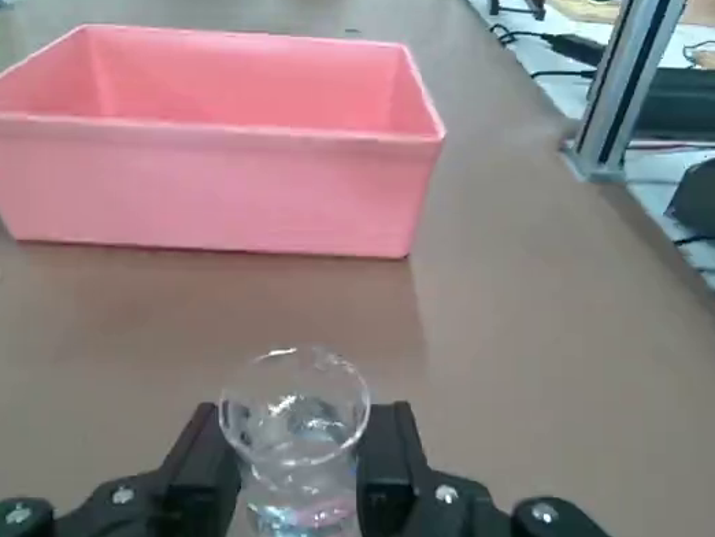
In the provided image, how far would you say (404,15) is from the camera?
1150 mm

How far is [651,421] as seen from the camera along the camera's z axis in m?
0.307

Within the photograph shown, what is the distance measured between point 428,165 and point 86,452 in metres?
0.259

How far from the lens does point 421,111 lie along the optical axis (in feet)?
1.353

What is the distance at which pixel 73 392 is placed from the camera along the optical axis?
28.3 centimetres

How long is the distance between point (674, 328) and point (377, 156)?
23.9 centimetres

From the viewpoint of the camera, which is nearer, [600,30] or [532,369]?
[532,369]

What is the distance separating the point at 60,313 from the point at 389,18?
0.994 meters

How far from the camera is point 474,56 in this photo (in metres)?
0.920

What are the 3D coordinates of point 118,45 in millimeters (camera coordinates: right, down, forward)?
(-236, -220, 509)

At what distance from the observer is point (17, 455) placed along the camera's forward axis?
251 millimetres

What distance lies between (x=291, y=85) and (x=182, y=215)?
0.236m

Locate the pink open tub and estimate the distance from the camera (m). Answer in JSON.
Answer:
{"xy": [199, 186], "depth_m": 0.355}

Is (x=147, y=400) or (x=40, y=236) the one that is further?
(x=40, y=236)

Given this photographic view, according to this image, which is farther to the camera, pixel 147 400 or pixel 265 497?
pixel 147 400

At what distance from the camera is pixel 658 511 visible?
0.262m

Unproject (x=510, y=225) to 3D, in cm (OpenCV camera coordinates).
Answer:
(13.3, -3.8, 46.7)

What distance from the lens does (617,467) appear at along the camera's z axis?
11.02 inches
